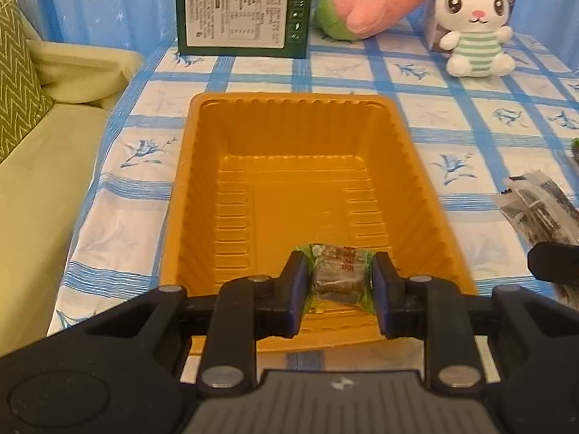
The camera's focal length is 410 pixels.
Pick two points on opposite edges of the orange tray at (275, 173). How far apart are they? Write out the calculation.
Real size ≈ 21.5 cm
Edge pixels: (172, 194), (435, 193)
Apparent size = sqrt((435 - 172)^2 + (194 - 193)^2) = 263 px
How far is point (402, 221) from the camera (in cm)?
36.0
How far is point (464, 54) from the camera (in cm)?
60.8
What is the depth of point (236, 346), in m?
0.07
